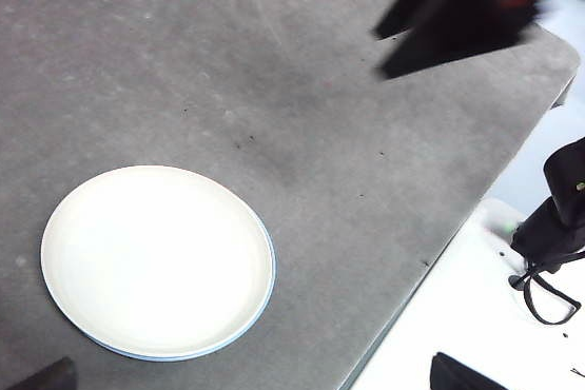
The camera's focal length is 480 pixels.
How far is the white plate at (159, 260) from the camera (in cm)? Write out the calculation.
Physical size ≈ 21.4 cm
Edges: (41, 262), (274, 262)
Size in pixels = 274 - 41 = 233 px
Distance from the camera = focal length × physical size / size in pixels = 480 × 21.4 / 233 = 44.1 cm
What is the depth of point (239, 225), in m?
0.49
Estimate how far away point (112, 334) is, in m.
0.41
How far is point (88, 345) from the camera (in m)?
0.41
